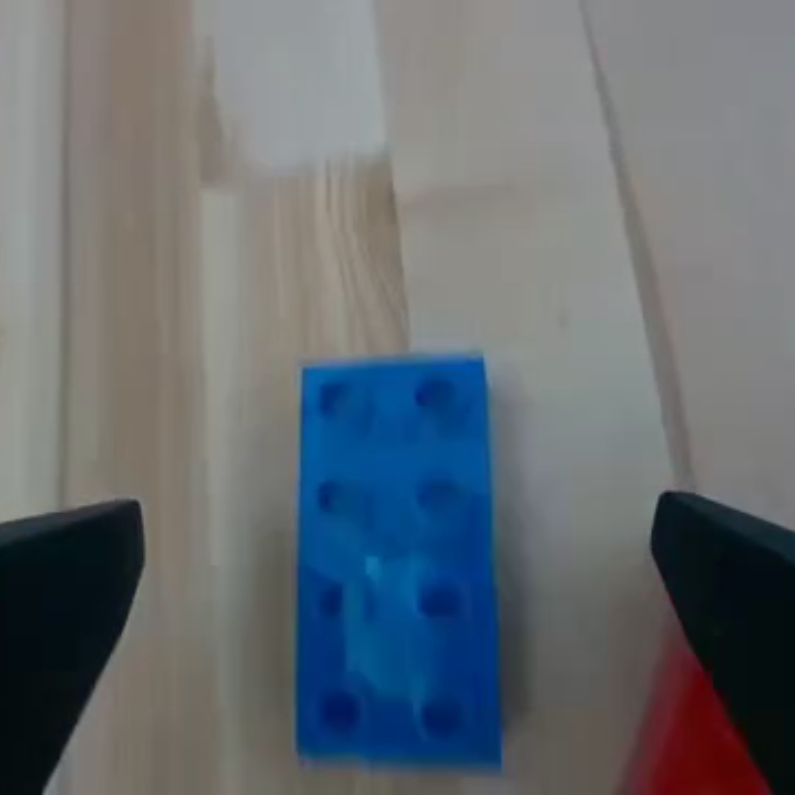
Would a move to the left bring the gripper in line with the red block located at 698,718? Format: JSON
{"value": false}

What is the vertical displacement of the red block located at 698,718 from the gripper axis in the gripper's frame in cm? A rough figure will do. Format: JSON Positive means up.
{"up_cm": -3}

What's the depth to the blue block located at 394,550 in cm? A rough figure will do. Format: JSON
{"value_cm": 11}

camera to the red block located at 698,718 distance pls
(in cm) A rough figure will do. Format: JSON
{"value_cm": 11}

